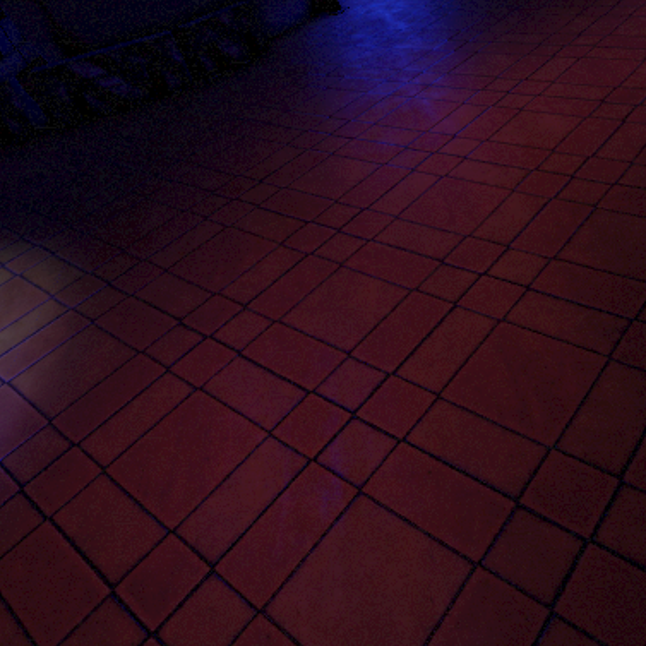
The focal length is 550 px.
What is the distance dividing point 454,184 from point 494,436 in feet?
11.0

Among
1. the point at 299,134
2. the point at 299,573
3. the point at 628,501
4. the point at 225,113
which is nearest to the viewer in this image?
the point at 628,501

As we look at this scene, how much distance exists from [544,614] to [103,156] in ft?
29.3

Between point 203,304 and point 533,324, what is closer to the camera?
point 533,324

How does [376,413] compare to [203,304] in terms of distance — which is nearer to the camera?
[376,413]

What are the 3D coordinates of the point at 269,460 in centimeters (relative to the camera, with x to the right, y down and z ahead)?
(-34, 96, 387)

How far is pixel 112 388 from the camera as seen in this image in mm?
4944

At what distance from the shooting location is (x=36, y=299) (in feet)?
21.1

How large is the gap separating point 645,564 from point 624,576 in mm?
132

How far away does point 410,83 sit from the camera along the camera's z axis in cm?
844

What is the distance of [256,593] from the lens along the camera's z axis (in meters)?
3.18

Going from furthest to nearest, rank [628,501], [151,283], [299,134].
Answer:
[299,134] > [151,283] > [628,501]

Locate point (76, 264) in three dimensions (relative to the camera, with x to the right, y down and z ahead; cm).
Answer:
(-272, -64, 678)

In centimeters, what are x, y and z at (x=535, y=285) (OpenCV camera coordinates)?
(179, -31, 439)

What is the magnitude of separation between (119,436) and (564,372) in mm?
3388

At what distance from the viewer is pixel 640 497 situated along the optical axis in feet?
9.37

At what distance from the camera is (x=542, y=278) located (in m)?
4.43

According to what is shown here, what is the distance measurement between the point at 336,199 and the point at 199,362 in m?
2.58

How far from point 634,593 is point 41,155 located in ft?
34.4

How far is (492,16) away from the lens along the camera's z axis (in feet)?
32.5

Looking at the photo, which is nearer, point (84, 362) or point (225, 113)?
point (84, 362)

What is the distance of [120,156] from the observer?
29.7 ft

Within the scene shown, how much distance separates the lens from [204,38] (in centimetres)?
1081
